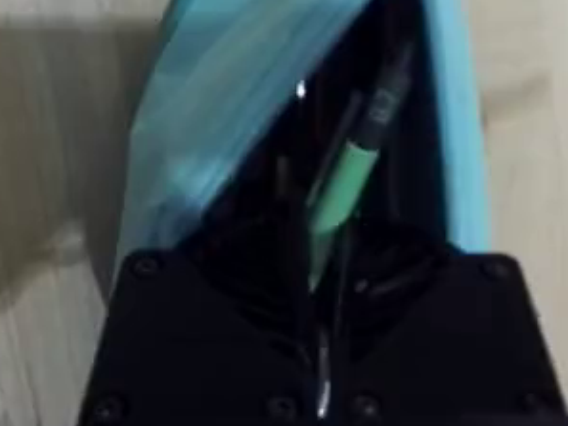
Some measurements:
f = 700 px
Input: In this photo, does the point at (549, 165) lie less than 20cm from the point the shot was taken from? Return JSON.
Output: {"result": false}
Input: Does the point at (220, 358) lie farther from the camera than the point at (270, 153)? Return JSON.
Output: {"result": false}
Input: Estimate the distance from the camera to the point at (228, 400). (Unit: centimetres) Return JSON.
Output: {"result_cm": 12.9}
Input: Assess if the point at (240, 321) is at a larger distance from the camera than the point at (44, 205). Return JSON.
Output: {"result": false}
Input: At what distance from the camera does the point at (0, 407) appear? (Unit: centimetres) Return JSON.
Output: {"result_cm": 24.8}
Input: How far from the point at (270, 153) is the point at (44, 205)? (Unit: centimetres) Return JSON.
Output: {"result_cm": 8.8}
